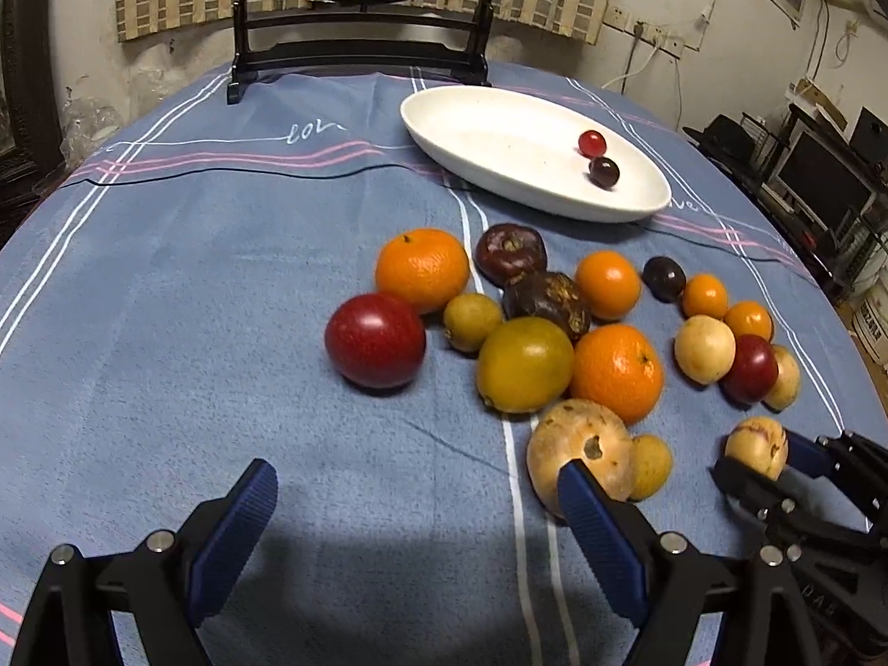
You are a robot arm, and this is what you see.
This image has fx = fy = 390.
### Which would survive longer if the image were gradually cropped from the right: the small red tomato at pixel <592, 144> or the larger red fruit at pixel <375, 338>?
the larger red fruit

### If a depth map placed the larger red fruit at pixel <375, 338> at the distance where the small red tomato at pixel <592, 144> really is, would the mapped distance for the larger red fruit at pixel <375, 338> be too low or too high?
too high

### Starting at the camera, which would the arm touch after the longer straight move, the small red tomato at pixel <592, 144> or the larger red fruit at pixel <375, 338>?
the small red tomato

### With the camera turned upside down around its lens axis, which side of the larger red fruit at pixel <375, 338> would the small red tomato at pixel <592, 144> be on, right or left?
left

